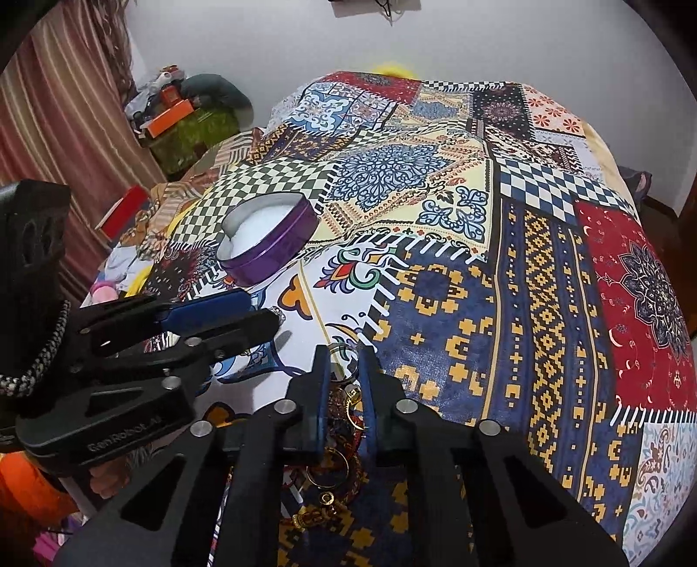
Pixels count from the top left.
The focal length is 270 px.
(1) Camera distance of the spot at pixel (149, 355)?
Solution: Maybe 0.089 m.
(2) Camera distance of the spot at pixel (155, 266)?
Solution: Maybe 0.369 m.
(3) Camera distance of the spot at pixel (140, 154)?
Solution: Maybe 1.224 m.
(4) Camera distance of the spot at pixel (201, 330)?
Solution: Maybe 0.115 m.
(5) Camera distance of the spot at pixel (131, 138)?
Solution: Maybe 1.129 m.
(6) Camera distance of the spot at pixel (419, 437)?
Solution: Maybe 0.063 m.
